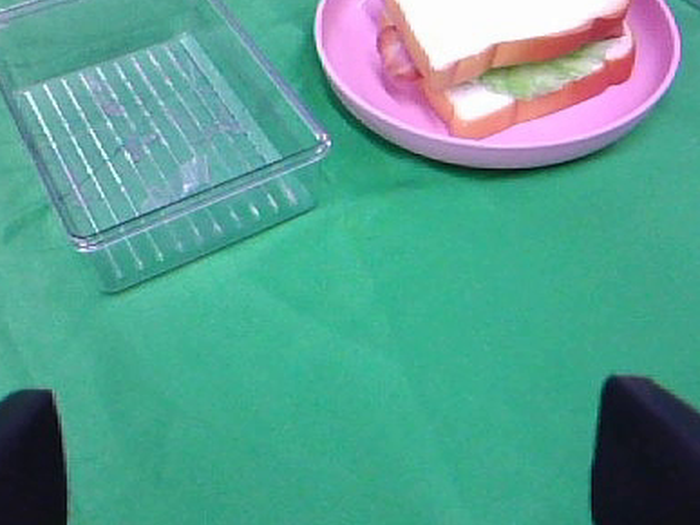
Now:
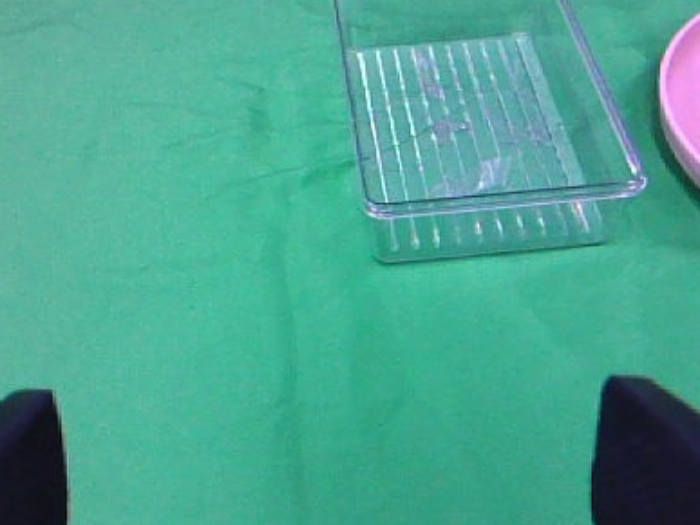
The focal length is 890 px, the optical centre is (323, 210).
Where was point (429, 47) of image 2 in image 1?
[97, 69]
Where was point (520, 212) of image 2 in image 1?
[229, 203]
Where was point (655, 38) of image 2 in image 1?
[305, 9]
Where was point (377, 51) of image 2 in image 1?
[44, 85]
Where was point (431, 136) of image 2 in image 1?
[124, 155]
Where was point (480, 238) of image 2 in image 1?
[199, 238]
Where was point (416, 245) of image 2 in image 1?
[140, 265]
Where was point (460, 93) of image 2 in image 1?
[141, 105]
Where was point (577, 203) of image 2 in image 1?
[279, 178]
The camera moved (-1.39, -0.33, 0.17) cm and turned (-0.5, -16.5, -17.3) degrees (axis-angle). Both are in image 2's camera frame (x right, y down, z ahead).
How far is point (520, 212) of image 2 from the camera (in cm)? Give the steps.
In image 1: (229, 203)
Lens distortion: small
Without the rotation = (229, 203) rotated by (0.5, 16.5, 17.3) degrees = (491, 206)
Disparity in x = 491 - 520 = -29 px
Pixels from centre = 491 - 323 = 168 px
Depth = (focal length * move right - pixels from centre * move ahead) / disparity = (890 * (-1.39) - 168 * 0.17) / (-29) = (-1237.1 - 28.56) / (-29) = -1265.66 / (-29) = 43.6 cm
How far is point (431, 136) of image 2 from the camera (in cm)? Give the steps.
In image 1: (124, 155)
Lens distortion: small
Without the rotation = (124, 155) rotated by (0.5, 16.5, 17.3) degrees = (406, 131)
Disparity in x = 406 - 431 = -25 px
Pixels from centre = 406 - 323 = 83 px
Depth = (focal length * move right - pixels from centre * move ahead) / disparity = (890 * (-1.39) - 83 * 0.17) / (-25) = (-1237.1 - 14.11) / (-25) = -1251.21 / (-25) = 50.0 cm
